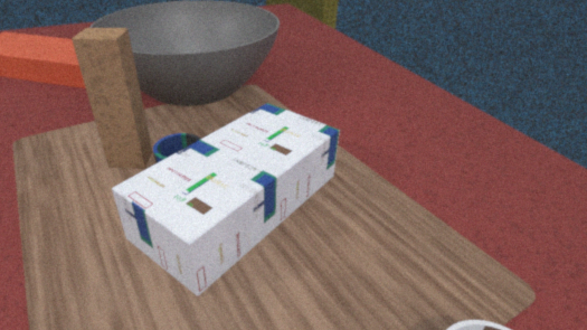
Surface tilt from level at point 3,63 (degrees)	90
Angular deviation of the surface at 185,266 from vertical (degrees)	0
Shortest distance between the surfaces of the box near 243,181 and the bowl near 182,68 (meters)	0.06
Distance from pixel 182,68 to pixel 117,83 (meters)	0.07
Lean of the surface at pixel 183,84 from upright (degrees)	33
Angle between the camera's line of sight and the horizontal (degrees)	35
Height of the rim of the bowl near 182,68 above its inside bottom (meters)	0.06
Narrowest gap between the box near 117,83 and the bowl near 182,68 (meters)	0.04
